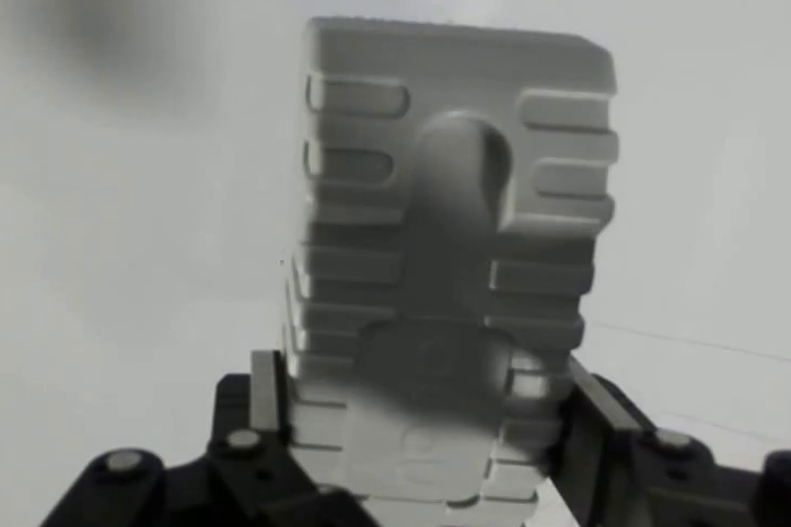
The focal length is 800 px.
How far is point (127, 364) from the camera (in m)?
0.496
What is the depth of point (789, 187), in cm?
49.1
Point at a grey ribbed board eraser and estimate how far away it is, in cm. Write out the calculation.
Pixel: (457, 157)
Opposite edges: (287, 278), (579, 302)
Apparent span = √((579 - 287)² + (302 - 278)²) = 293 px
True span ≈ 5.4 cm
Depth = focal length × true span / apparent span = 800 × 5.4 / 293 = 14.7 cm
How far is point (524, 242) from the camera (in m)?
0.141
